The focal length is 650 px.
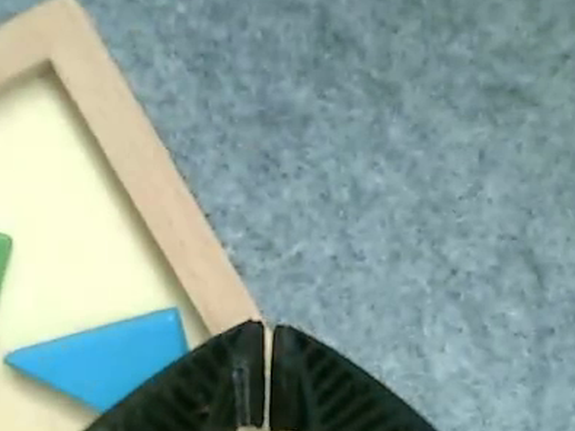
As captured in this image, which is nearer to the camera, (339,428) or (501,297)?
(339,428)

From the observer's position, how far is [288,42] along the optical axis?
0.137 meters

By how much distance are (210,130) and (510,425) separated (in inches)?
3.61

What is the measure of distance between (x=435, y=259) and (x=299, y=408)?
51mm

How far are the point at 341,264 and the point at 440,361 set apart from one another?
3.1 cm

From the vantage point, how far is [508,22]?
0.458 ft

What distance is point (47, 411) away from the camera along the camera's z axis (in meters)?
0.136

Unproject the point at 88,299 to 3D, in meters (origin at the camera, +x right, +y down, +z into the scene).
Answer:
(-0.041, 0.017, 0.135)

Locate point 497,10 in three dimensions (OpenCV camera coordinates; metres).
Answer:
(0.045, -0.044, 0.139)

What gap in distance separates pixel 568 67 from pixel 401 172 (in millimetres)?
43

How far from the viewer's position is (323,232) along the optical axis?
139mm

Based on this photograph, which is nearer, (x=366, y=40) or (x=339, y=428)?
(x=339, y=428)

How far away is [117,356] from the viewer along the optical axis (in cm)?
13.1

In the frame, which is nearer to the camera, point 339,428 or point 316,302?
point 339,428

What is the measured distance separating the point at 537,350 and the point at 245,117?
0.081 m

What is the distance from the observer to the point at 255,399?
4.42 inches

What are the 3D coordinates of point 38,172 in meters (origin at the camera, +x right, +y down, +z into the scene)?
(-0.050, -0.009, 0.133)

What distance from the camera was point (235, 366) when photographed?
0.109 metres

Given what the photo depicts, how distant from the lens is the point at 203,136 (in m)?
0.137

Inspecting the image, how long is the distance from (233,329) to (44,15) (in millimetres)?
69

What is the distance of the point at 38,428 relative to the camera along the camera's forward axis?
136mm
